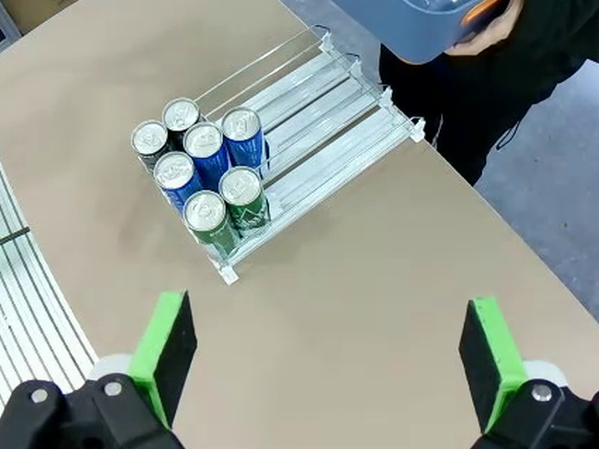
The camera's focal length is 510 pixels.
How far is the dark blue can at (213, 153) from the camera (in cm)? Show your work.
Actual size ~ 4.5 cm
Edge pixels: (194, 163), (226, 148)
Size in pixels = sqrt((226 - 194)**2 + (163 - 148)**2) = 35 px
Depth = focal length * actual size / size in pixels = 510 * 4.5 / 35 = 65.6 cm
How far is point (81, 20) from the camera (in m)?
0.921
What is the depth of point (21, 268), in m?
0.836
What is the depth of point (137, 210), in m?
0.746
